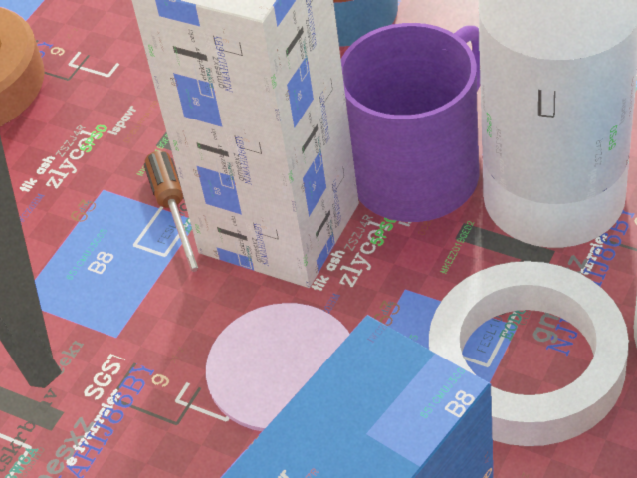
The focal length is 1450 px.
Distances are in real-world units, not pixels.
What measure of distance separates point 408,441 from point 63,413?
0.348 meters

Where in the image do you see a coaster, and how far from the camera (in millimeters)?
(269, 359), 843 millimeters

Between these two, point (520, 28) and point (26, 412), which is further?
point (26, 412)

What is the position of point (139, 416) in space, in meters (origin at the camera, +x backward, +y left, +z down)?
(-0.832, 0.102, 0.102)

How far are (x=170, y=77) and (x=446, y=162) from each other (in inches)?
7.24

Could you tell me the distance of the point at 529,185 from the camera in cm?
84.3

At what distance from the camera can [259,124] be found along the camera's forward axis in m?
0.779

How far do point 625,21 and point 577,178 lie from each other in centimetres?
11.0

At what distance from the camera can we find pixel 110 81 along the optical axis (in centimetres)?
101.5

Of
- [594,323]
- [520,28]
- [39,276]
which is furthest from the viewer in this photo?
[39,276]

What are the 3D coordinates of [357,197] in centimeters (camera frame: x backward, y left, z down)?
(-91.2, -2.5, -2.6)

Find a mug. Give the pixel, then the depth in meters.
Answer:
(418, 146), 0.852 meters

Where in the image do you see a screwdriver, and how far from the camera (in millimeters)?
(168,193), 919 millimeters

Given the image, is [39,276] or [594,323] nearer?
[594,323]

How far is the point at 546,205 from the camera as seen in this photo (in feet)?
2.792

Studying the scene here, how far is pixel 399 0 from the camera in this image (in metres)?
1.038

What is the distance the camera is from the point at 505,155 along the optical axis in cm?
83.8

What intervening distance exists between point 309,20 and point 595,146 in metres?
0.180

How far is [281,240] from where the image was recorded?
2.798ft

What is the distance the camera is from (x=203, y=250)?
0.900 m
